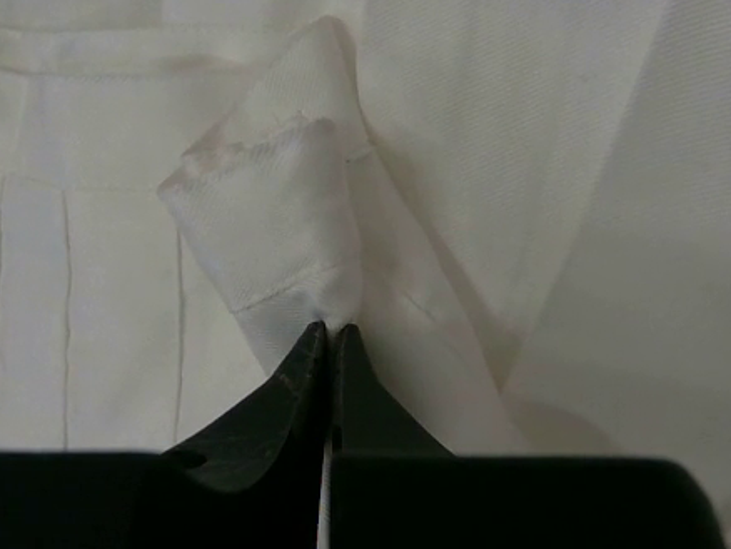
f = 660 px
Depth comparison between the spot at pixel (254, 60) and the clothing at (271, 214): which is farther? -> the spot at pixel (254, 60)
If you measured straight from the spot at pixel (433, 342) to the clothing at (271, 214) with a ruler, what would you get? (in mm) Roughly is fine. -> 49 mm
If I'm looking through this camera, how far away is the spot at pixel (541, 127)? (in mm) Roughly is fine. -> 161 mm
